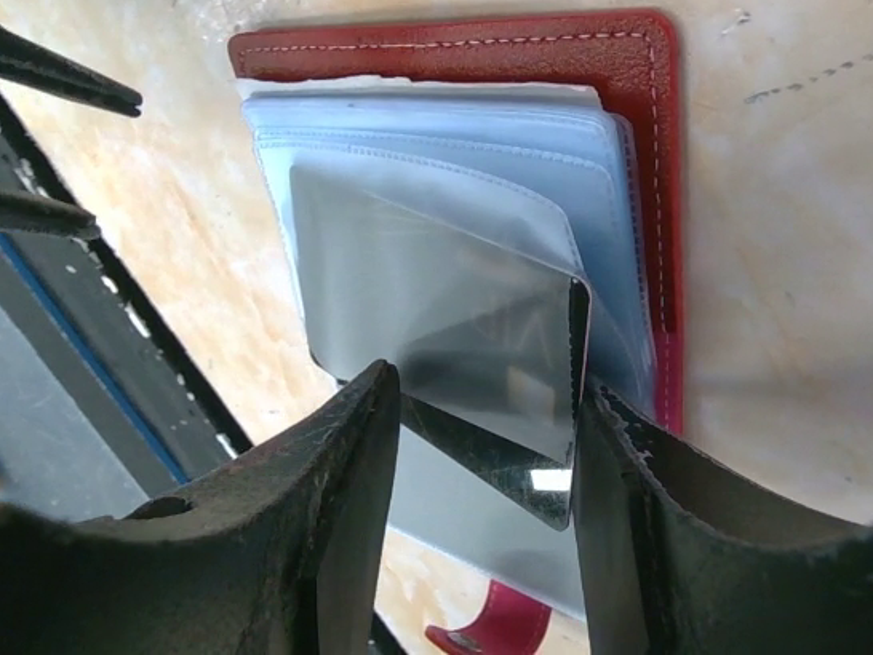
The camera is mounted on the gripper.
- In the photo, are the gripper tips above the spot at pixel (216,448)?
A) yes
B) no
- A
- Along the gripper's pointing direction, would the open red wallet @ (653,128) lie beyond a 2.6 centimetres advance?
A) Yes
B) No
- B
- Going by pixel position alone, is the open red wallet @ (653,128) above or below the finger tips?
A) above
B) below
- A
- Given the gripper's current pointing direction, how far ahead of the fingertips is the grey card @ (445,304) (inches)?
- 0.2 inches
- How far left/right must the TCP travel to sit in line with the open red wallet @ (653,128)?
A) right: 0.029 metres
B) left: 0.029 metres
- A
